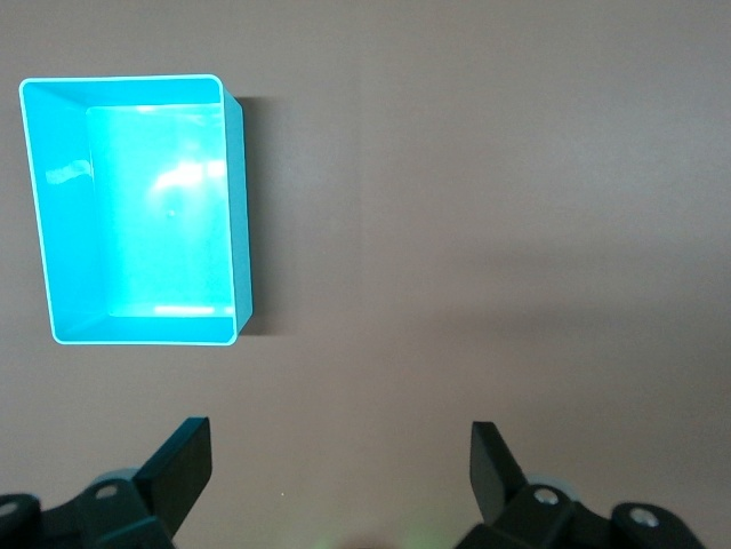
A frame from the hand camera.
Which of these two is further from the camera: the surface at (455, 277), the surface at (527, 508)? surface at (455, 277)
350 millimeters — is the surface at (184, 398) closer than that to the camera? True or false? false
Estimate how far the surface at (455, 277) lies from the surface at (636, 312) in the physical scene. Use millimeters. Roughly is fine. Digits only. 266
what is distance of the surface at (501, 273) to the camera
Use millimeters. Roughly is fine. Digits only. 627
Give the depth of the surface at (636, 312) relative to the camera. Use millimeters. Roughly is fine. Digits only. 630
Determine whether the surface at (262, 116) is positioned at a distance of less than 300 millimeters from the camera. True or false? false
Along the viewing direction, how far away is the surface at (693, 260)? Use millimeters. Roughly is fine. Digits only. 614
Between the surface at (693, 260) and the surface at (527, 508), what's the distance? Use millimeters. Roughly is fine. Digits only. 667
